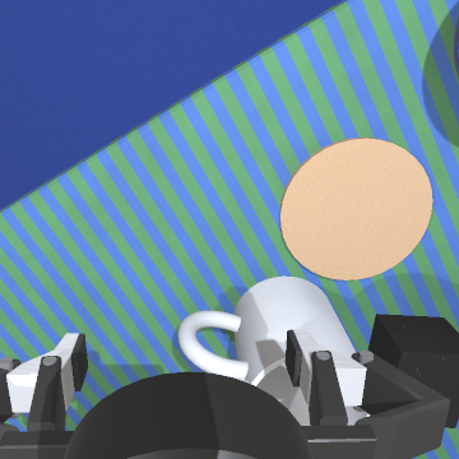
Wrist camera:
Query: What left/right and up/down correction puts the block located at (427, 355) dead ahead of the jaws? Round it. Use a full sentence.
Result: The move is 14 cm to the right and 5 cm down.
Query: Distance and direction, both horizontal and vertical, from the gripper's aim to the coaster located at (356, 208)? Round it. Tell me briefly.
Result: Slide 10 cm to the right and 3 cm up.
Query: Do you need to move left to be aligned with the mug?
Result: no
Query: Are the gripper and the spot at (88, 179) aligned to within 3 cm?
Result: no
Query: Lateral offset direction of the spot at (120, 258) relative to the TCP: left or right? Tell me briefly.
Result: Confirmed: left.
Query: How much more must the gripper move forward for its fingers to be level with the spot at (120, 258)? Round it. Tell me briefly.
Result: Estimated 11 cm.
